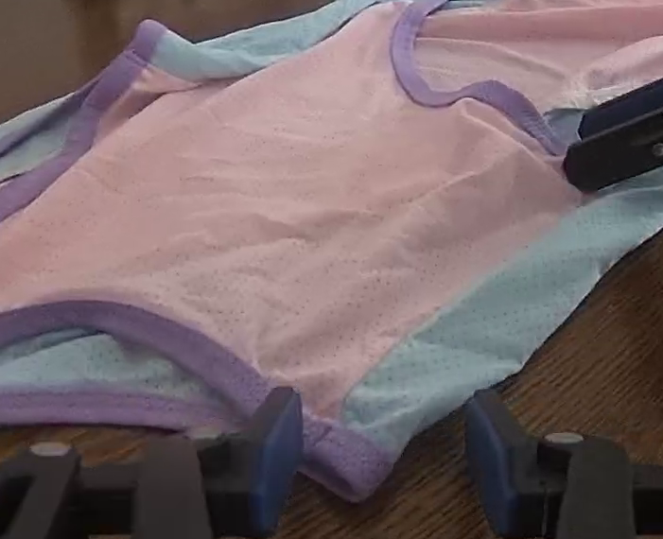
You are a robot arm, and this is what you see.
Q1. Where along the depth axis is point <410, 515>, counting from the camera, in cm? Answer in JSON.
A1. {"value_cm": 16.0}

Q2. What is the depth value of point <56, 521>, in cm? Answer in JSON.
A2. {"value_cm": 8.0}

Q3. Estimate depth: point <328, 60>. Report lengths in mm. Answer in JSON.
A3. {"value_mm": 325}

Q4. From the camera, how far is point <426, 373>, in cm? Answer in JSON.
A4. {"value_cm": 18.3}

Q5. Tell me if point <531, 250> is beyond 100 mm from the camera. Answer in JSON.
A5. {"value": true}

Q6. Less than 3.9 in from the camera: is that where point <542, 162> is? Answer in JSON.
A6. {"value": false}

